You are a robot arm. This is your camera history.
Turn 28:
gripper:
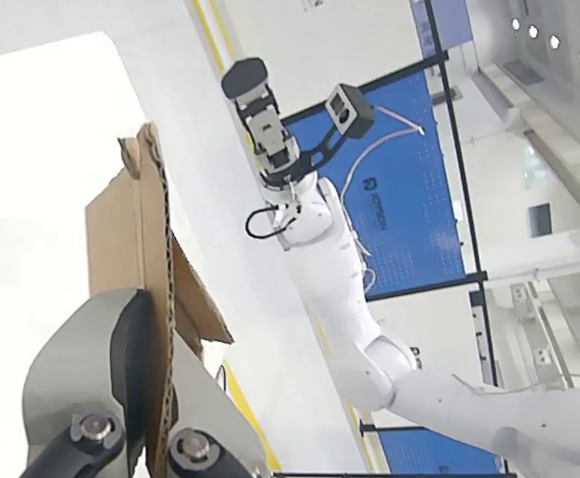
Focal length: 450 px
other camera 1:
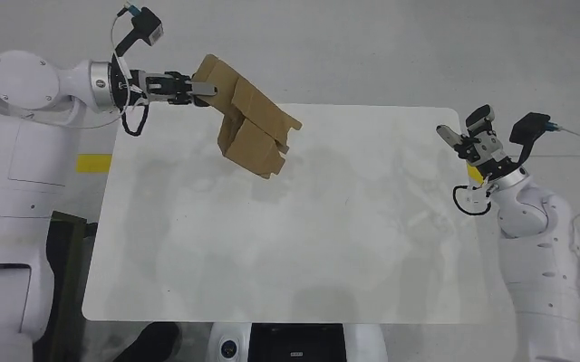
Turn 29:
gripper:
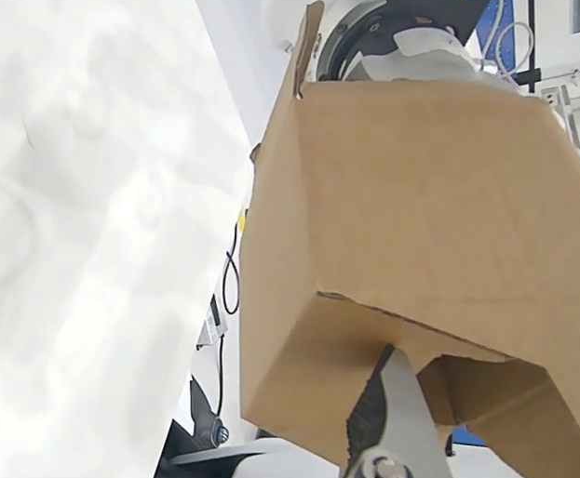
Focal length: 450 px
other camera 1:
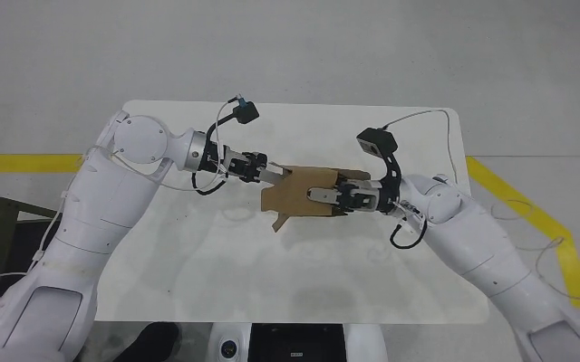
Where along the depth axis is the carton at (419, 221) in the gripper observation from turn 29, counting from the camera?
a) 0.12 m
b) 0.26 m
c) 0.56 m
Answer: a
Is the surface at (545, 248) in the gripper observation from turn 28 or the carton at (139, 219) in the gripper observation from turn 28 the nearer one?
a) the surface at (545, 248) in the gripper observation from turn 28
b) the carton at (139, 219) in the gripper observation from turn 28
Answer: b
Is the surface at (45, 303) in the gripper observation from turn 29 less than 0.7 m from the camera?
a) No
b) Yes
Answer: b
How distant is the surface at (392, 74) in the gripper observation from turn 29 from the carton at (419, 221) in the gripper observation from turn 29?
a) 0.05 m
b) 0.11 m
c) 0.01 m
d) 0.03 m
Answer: b
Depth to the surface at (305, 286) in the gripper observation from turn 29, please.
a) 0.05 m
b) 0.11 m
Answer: b
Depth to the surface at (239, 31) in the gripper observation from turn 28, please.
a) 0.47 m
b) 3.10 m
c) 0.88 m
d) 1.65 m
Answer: b
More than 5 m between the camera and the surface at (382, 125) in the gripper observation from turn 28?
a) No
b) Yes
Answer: a
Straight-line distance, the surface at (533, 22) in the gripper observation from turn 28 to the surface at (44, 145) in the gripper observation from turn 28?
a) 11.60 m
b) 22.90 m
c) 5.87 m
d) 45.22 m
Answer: c
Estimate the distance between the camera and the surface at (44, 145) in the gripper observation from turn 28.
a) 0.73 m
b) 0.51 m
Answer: b
